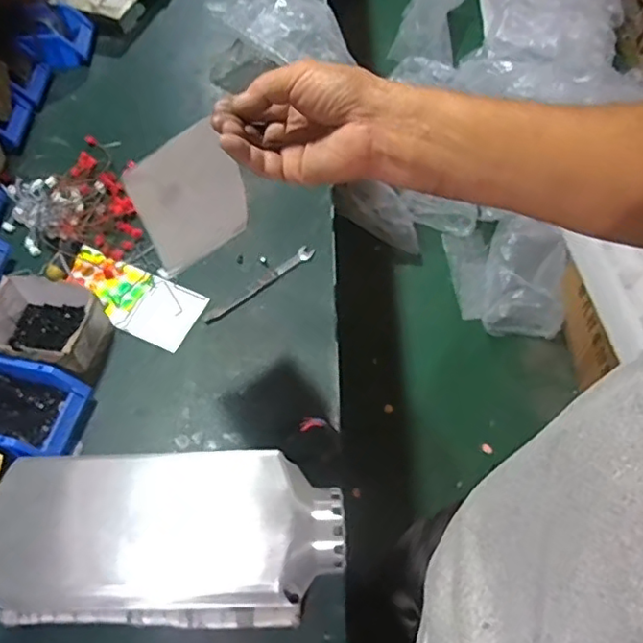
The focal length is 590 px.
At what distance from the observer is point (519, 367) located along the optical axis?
1.614 meters

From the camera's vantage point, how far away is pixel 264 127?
48.4 centimetres

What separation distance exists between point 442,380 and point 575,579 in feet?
4.520

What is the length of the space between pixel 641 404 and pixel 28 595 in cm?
52.9

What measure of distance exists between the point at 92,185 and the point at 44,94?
0.995ft

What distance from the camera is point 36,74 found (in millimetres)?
1146

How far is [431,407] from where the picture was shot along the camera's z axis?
1.582 meters

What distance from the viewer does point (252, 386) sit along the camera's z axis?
0.831 meters

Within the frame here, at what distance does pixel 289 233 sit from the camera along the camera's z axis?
968 mm

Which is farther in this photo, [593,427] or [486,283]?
[486,283]

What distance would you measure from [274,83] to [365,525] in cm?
121.1

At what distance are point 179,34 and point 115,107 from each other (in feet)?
0.815

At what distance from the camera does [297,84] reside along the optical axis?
1.371 feet

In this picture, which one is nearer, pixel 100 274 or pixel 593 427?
pixel 593 427

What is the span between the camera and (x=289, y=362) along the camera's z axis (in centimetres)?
84.4

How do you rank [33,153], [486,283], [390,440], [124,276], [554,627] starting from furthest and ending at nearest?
[486,283] > [390,440] > [33,153] > [124,276] > [554,627]

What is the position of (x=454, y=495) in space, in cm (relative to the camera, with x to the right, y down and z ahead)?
(32.7, 43.1, 148.4)

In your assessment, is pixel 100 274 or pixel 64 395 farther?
pixel 100 274

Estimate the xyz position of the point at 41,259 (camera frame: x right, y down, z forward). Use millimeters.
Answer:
(-477, -105, 976)

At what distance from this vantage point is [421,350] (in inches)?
64.99

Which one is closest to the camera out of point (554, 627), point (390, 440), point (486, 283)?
point (554, 627)

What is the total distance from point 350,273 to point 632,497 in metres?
1.524

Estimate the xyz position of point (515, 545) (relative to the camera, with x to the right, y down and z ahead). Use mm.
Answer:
(108, 125, 337)
